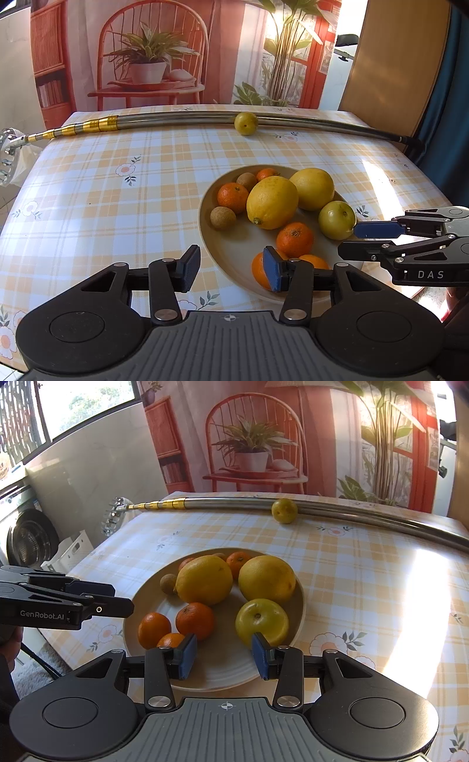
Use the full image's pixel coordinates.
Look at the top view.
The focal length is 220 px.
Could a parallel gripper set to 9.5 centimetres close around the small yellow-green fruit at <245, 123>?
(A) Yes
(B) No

A

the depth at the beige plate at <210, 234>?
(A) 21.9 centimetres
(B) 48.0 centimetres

A

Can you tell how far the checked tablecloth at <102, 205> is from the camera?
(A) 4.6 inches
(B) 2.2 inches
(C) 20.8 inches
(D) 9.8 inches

D

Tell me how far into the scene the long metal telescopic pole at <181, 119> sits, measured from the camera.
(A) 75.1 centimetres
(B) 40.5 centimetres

B

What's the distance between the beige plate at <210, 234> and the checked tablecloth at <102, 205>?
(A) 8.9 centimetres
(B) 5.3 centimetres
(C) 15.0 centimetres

C

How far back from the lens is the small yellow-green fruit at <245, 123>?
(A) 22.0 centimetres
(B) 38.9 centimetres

B

